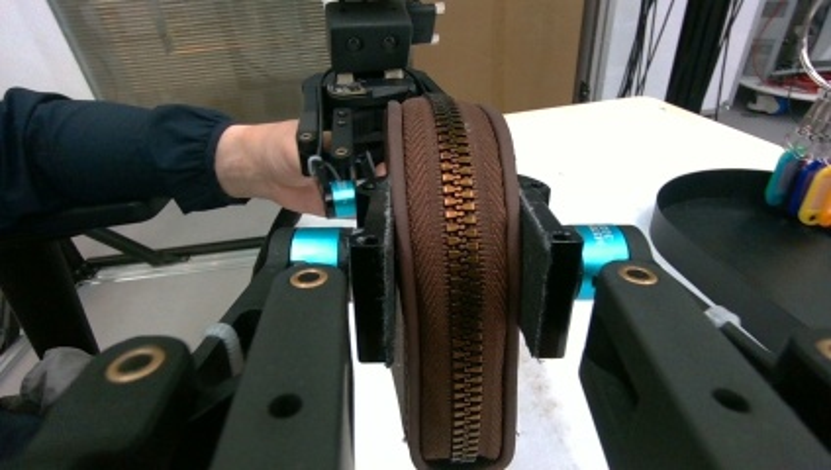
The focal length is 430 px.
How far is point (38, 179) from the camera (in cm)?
32.2
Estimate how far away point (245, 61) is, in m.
1.38
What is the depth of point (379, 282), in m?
0.08
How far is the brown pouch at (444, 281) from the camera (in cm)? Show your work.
True size ≈ 2.7 cm
Edge pixels: (399, 283), (518, 279)
Size in the image = √((518 - 399)² + (283 - 279)²) = 119 px
Distance from the camera = focal length × true size / size in the image = 430 × 2.7 / 119 = 9.8 cm
